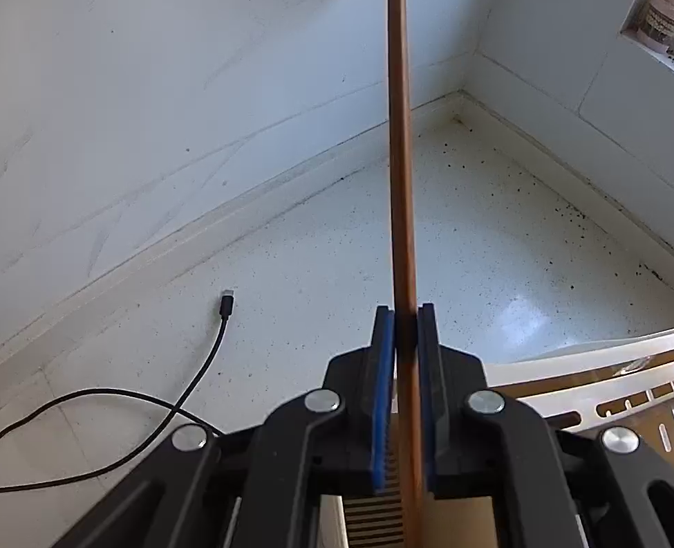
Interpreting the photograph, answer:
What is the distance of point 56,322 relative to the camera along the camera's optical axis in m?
0.284

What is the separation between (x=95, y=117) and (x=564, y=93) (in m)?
0.453

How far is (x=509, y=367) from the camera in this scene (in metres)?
0.156

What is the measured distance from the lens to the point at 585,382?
0.153 metres

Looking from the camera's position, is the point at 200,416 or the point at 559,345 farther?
the point at 559,345

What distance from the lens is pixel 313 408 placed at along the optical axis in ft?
0.257

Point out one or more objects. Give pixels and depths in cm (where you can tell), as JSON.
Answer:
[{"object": "dark brown chopstick", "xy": [399, 113], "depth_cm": 11.1}, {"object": "black cable", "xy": [173, 409]}, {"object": "white utensil holder", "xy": [623, 378], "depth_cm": 15.4}]

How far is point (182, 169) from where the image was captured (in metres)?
0.294

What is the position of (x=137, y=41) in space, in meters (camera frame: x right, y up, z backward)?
(-0.118, 0.122, -0.194)

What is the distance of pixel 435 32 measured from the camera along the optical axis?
0.371 meters

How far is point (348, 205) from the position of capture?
416 mm

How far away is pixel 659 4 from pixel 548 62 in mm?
149

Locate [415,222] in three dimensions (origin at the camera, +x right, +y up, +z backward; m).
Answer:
(0.077, 0.051, -0.413)

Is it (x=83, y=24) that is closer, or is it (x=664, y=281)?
(x=83, y=24)

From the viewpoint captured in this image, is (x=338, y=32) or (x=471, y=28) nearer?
(x=338, y=32)

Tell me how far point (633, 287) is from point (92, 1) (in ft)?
1.765

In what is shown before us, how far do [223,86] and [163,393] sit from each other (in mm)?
226

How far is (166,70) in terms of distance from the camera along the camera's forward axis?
222 mm
